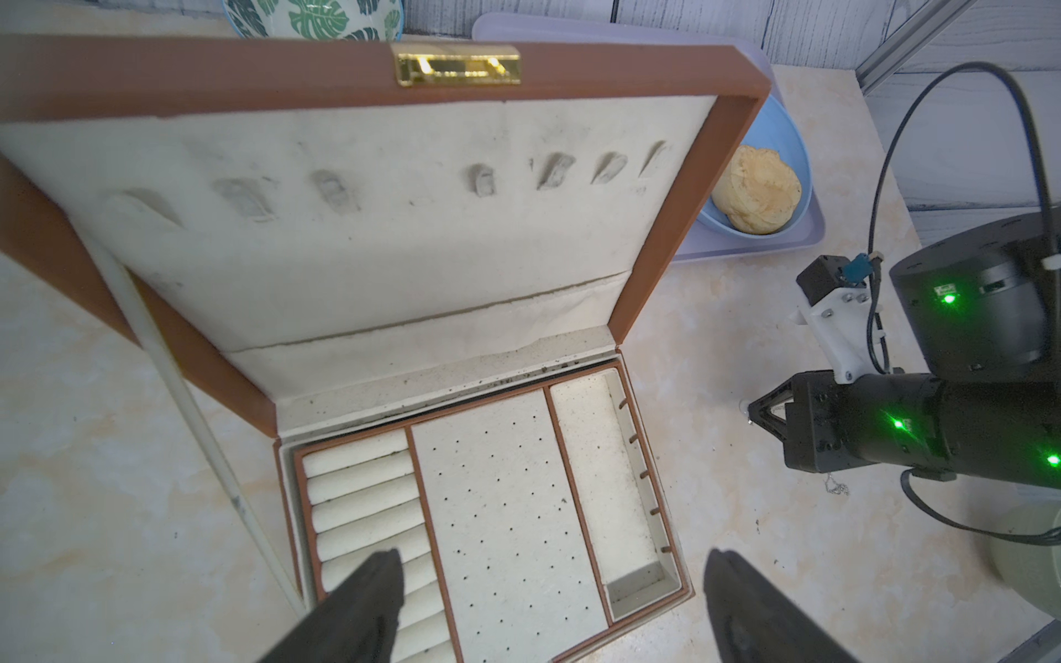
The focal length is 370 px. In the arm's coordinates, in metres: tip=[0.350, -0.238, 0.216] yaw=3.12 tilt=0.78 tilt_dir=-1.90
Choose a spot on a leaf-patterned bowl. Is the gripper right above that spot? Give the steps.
Leaf-patterned bowl: at (300, 26)
Spot straight below the gripper: (476, 503)
Gap right in the image ≈ -0.155 m
Gap up in the image ≈ 0.351 m
Image right, in the arm's axes = (cos(yaw), sin(yaw)) = (cos(3.12), sin(3.12)) = (-1.000, 0.022)
Image up, in the arm's axes = (-sin(yaw), cos(yaw)) = (-0.022, -1.000)
Move = gap right × image right + gap up × image up = -0.155 × (-1.000, 0.022) + 0.351 × (-0.022, -1.000) = (0.147, -0.354) m
New position = tip + move = (0.350, -0.238) + (0.147, -0.354) = (0.497, -0.592) m
Distance to move = √(0.147² + (-0.354)²) = 0.383 m
Lined up (within 0.02 m)? 0.383 ≥ 0.02, so no
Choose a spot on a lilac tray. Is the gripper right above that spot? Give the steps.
Lilac tray: at (705, 242)
Spot straight below the gripper: (476, 503)
Gap right in the image ≈ 0.235 m
Gap up in the image ≈ 0.228 m
Image right, in the arm's axes = (cos(yaw), sin(yaw)) = (cos(3.12), sin(3.12)) = (-1.000, 0.022)
Image up, in the arm's axes = (-sin(yaw), cos(yaw)) = (-0.022, -1.000)
Move = gap right × image right + gap up × image up = 0.235 × (-1.000, 0.022) + 0.228 × (-0.022, -1.000) = (-0.240, -0.223) m
New position = tip + move = (0.350, -0.238) + (-0.240, -0.223) = (0.110, -0.461) m
Distance to move = √((-0.240)² + (-0.223)²) = 0.328 m
Lined up (within 0.02 m)? 0.328 ≥ 0.02, so no
